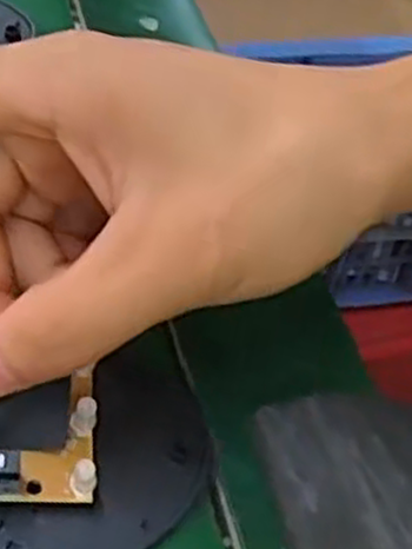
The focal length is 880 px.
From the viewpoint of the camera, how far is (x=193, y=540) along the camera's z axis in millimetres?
222

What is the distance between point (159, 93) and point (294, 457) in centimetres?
9.4

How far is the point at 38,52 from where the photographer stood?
7.94 inches

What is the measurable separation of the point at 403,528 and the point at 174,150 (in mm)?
105

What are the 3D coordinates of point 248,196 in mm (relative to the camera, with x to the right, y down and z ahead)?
(10, -18, 200)

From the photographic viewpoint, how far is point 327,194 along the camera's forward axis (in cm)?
20.3

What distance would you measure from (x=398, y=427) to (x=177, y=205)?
0.094m

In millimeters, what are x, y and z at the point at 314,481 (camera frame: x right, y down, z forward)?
(25, 49, 220)

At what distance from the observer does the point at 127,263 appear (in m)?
0.200

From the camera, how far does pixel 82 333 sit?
0.202m

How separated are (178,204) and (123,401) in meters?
0.073

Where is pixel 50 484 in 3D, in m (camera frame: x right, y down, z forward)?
(-0.038, 0.050, 0.214)

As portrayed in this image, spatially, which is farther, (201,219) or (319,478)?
(319,478)

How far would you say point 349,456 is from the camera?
0.753 feet

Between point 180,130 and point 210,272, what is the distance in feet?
0.109

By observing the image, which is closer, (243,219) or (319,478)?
(243,219)

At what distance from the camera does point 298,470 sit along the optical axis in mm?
221

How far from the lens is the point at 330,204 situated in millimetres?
203

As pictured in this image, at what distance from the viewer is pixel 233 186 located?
0.200 m
